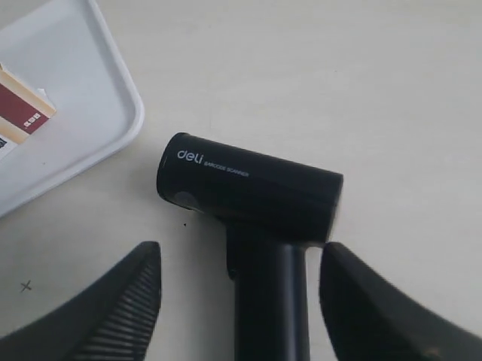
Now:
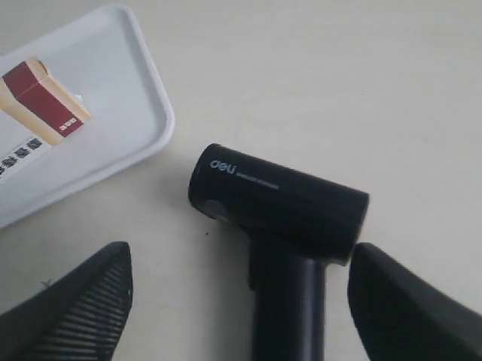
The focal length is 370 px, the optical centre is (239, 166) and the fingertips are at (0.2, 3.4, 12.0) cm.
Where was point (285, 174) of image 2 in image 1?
[255, 160]
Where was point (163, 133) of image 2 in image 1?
[133, 124]
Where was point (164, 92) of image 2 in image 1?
[131, 81]
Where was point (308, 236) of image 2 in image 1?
[284, 222]
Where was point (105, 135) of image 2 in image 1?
[73, 129]
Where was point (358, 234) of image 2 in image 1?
[334, 216]
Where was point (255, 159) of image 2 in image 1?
[224, 147]
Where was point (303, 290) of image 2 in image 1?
[283, 278]
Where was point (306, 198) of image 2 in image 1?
[278, 184]
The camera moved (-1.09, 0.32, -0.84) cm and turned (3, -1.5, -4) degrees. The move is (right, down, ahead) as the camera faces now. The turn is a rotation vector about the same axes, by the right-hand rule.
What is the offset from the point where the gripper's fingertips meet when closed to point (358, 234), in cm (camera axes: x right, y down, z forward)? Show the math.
Same point in image 1: (334, 216)
Lens distortion: small
With the camera's turn undone = (334, 216) rotated by (-3, 1.5, 4) degrees = (341, 243)
Disparity in x = 341 - 358 = -17 px
Pixels from centre = 341 - 239 = 102 px
Depth = (focal length · move right - pixels from centre · move ahead) / disparity = (370 · (-1.09) - 102 · (-0.84)) / (-17) = (-403.3 - (-85.68)) / (-17) = -317.62 / (-17) = 18.7 cm
Right of the camera = (x - centre x) · depth / focal length = (358 - 239) · 18.7 / 370 = 6.0 cm
Down from the camera = (y - centre y) · depth / focal length = (234 - 166) · 18.7 / 370 = 3.4 cm
Offset = (right, down, depth) - fingertips = (6.0, 3.4, 18.7) - (0.2, 3.4, 12.0) = (5.8, 0.0, 6.7) cm
Would the fingertips close on that exact spot? no
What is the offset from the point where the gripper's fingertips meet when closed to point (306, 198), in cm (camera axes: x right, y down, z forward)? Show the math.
Same point in image 1: (278, 184)
Lens distortion: small
With the camera's turn undone = (278, 184) rotated by (-3, 1.5, 4) degrees = (286, 207)
Disparity in x = 286 - 306 = -20 px
Pixels from centre = 286 - 239 = 47 px
Depth = (focal length · move right - pixels from centre · move ahead) / disparity = (370 · (-1.09) - 47 · (-0.84)) / (-20) = (-403.3 - (-39.48)) / (-20) = -363.82 / (-20) = 18.2 cm
Right of the camera = (x - centre x) · depth / focal length = (306 - 239) · 18.2 / 370 = 3.3 cm
Down from the camera = (y - centre y) · depth / focal length = (198 - 166) · 18.2 / 370 = 1.6 cm
Offset = (right, down, depth) - fingertips = (3.3, 1.6, 18.2) - (0.2, 3.4, 12.0) = (3.1, -1.8, 6.2) cm
Would the fingertips close on that exact spot? no
